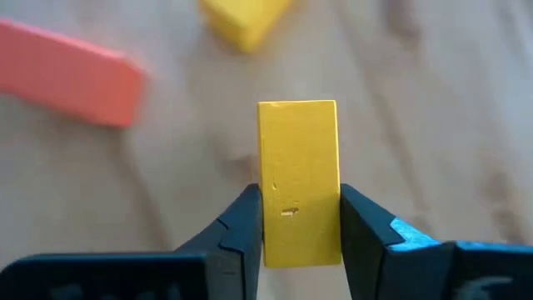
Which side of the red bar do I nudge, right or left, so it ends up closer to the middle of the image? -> left
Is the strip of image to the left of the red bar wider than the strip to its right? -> no
